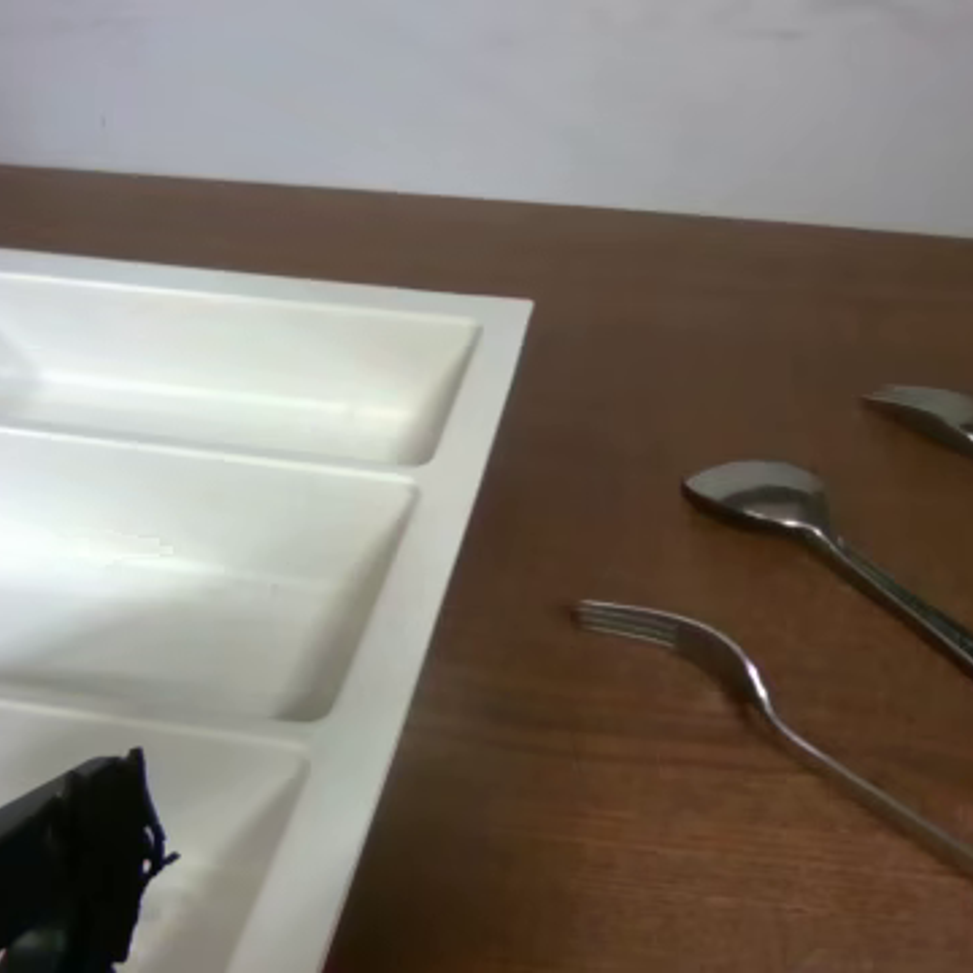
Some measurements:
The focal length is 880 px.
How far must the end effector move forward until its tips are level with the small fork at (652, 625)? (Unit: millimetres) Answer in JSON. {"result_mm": 190}
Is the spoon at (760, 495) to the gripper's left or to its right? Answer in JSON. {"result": "right"}
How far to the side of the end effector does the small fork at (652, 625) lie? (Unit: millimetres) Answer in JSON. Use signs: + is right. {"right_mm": 31}
